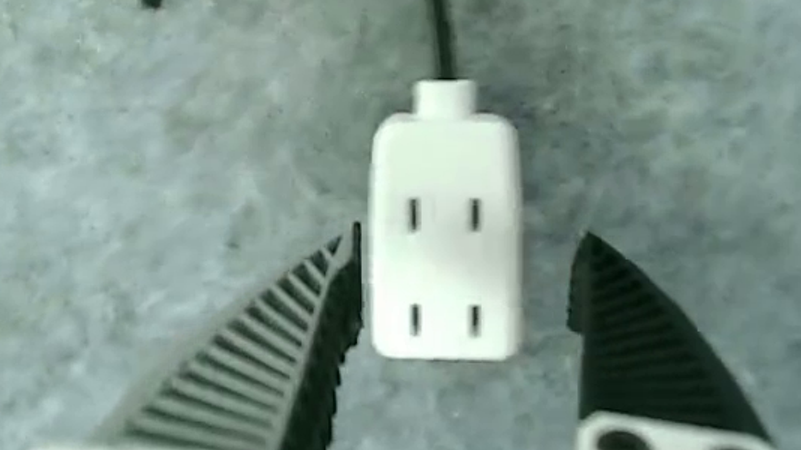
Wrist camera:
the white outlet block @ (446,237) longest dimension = 5.1 centimeters
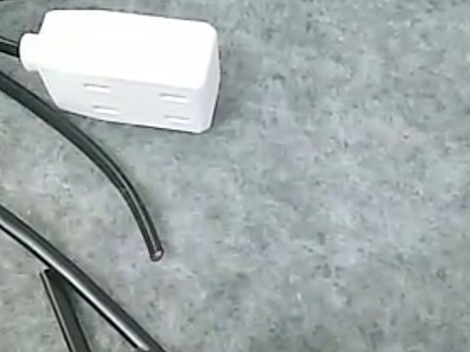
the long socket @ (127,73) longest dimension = 5.8 centimeters
